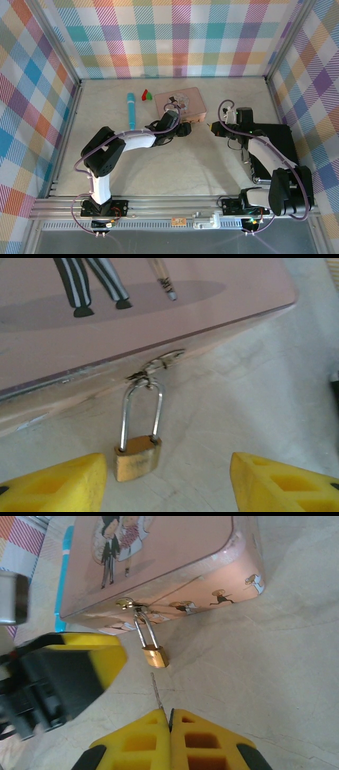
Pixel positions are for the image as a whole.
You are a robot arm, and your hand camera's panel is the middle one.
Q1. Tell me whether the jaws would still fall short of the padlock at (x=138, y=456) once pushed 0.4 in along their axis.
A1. yes

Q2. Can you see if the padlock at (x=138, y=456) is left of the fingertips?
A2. yes

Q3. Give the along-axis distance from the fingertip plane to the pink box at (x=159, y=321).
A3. ~1.5 cm

